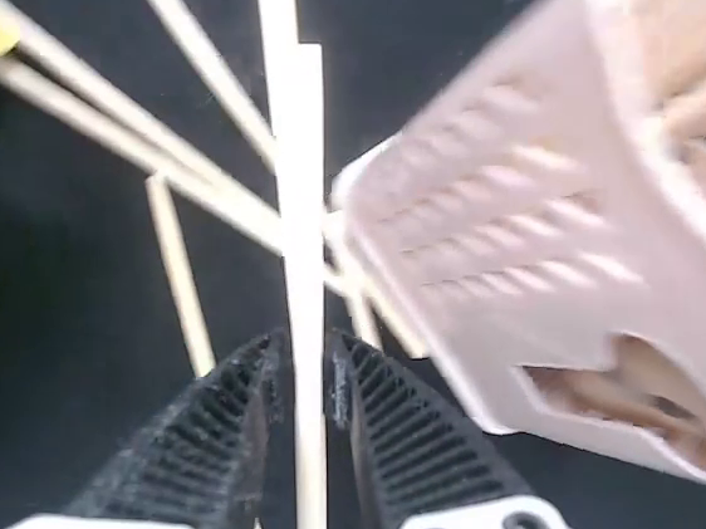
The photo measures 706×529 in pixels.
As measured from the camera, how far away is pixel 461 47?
28.2 centimetres

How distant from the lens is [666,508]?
0.288 metres

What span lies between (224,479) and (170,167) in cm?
16.8

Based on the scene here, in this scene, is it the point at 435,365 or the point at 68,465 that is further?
the point at 435,365

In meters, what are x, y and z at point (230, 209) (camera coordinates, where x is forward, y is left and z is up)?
(0.235, 0.050, 0.023)

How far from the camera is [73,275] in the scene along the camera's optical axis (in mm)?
214

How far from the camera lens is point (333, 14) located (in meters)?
0.262

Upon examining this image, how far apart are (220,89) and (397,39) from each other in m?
0.089

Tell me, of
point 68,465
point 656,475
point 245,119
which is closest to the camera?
point 68,465

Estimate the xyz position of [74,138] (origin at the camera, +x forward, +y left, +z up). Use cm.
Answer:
(22.0, 10.6, 4.8)

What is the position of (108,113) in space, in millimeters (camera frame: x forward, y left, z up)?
(225, 96, 59)

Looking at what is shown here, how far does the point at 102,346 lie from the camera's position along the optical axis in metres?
0.214

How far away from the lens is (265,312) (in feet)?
0.770

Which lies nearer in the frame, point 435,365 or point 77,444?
point 77,444

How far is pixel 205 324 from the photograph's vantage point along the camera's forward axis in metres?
0.227

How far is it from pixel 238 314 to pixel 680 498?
244mm

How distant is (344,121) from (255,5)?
0.204 ft

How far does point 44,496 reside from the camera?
202 mm

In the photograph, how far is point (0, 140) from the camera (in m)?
0.212

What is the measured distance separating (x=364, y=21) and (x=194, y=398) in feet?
0.710

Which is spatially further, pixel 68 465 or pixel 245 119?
pixel 245 119

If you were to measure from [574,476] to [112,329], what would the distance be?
0.218 meters

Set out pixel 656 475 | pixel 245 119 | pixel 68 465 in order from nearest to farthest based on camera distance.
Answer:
1. pixel 68 465
2. pixel 245 119
3. pixel 656 475
